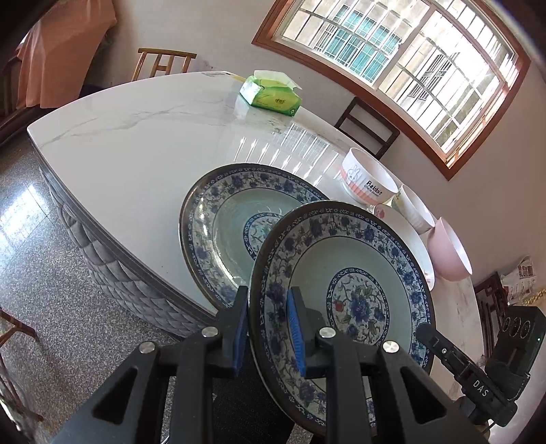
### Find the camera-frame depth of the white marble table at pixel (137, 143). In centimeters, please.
20.9

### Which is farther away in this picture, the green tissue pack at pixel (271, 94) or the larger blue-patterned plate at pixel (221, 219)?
green tissue pack

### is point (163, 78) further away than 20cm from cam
Yes.

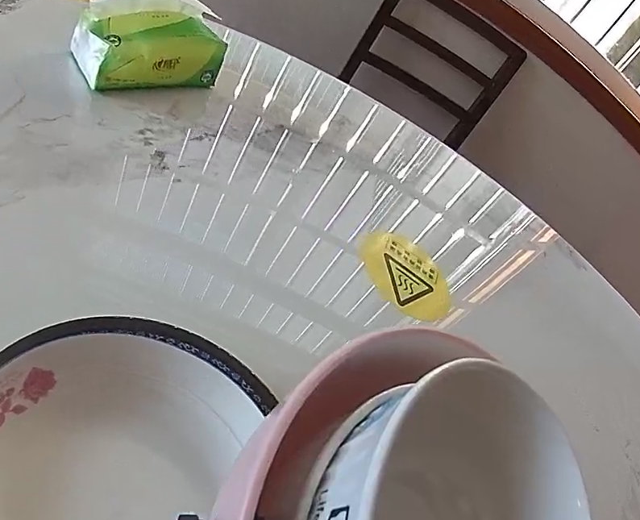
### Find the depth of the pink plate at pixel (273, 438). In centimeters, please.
10.3

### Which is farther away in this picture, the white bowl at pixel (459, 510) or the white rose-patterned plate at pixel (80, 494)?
white rose-patterned plate

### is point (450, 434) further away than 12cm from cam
Yes.

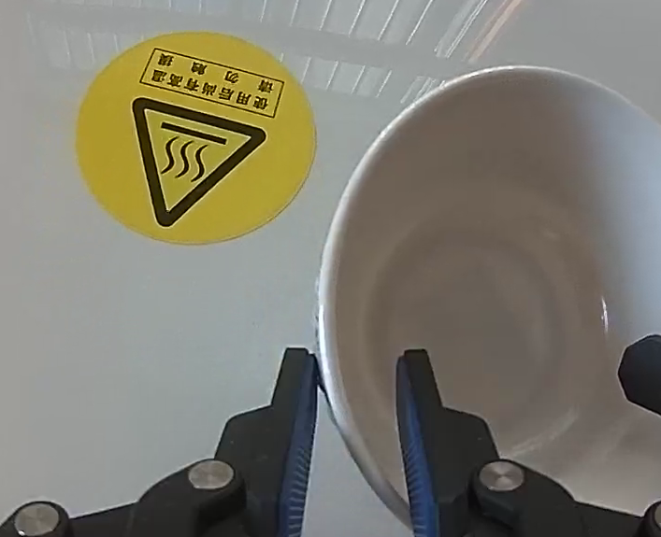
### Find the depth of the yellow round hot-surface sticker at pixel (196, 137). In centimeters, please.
22.1

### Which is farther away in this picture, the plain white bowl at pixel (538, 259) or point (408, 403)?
plain white bowl at pixel (538, 259)

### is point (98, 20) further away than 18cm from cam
Yes.

